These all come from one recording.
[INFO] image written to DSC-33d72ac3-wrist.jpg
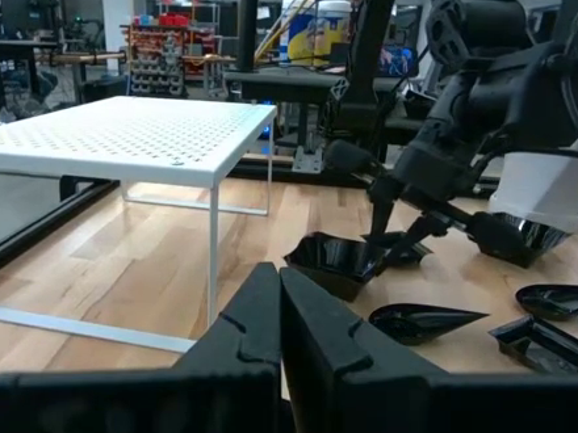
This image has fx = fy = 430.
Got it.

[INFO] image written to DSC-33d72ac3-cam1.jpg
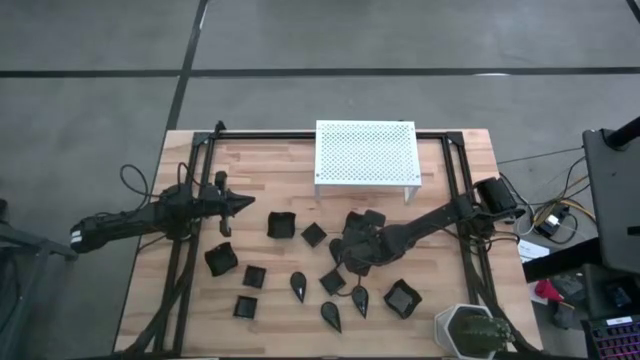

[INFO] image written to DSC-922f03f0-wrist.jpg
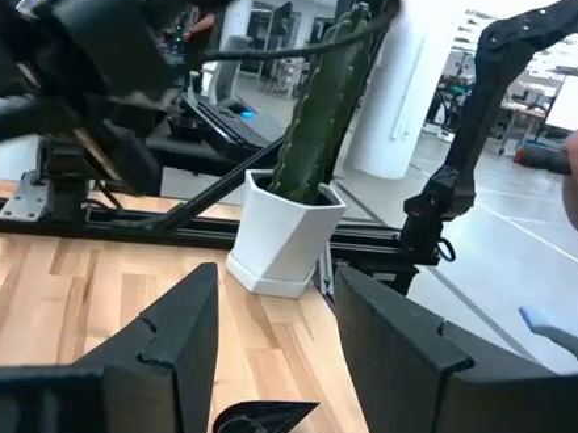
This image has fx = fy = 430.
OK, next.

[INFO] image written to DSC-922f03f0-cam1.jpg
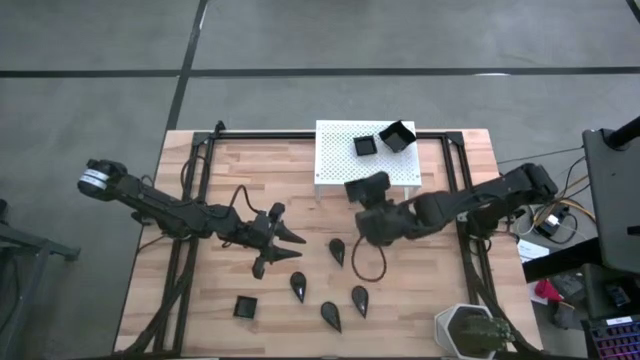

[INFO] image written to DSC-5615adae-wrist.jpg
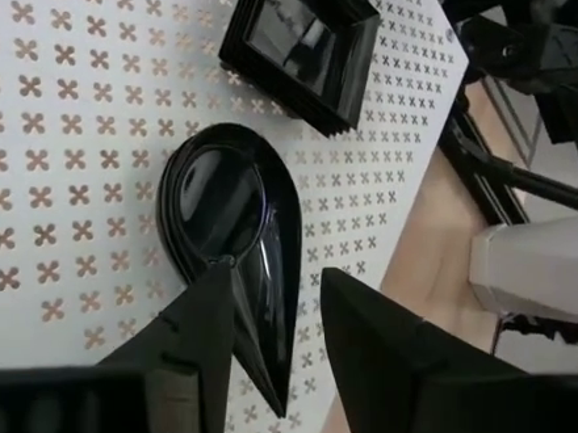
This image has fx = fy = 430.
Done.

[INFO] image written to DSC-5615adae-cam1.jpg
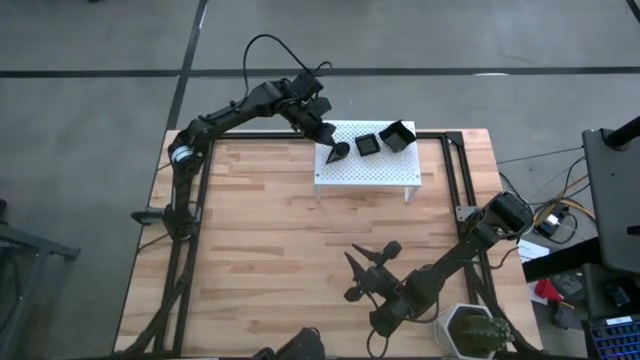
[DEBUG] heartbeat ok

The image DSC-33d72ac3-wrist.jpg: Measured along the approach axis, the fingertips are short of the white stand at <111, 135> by 0.272 meters.
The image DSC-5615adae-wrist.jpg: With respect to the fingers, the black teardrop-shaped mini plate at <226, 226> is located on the left.
